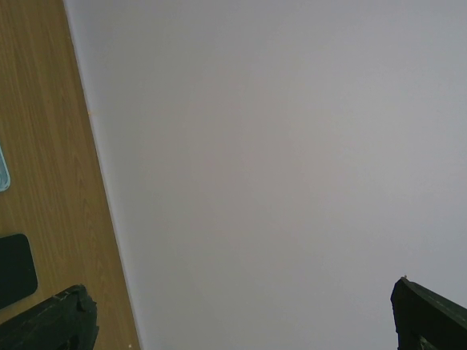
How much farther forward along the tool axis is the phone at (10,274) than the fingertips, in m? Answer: 0.183m more.
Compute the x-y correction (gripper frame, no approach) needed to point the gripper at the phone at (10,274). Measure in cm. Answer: Go 24.4cm to the left and 14.9cm down.
